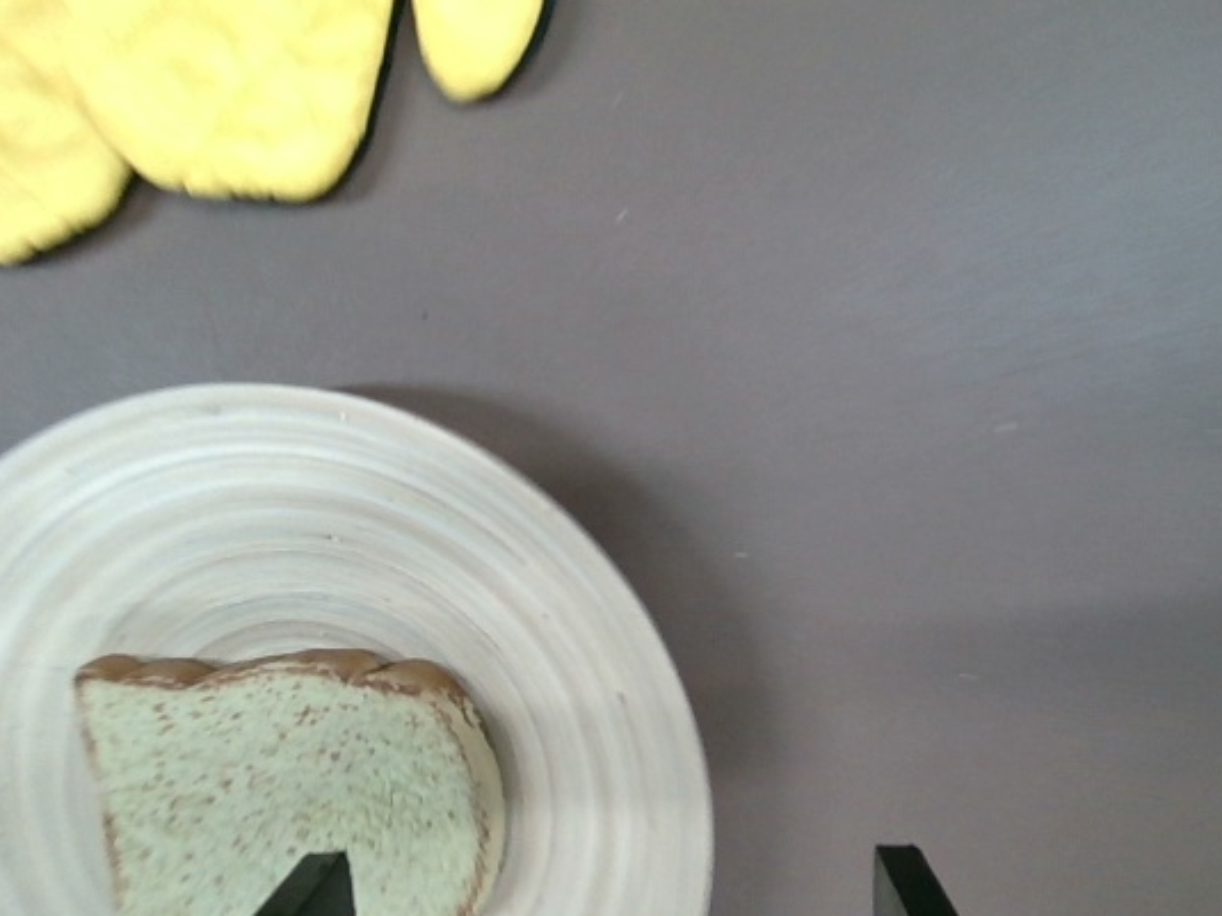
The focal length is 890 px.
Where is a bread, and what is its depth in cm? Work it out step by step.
Position in the image: (282, 791)
Edges: (103, 815), (502, 784)
Span in pixels = sqrt((502 - 103)**2 + (815 - 784)**2) = 400 px
Physical span ~ 13.8 cm
Distance = focal length * physical span / span in pixels = 890 * 13.8 / 400 = 30.7 cm
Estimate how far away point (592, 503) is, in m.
0.325
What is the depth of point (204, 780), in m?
0.300
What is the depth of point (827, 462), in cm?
31.5
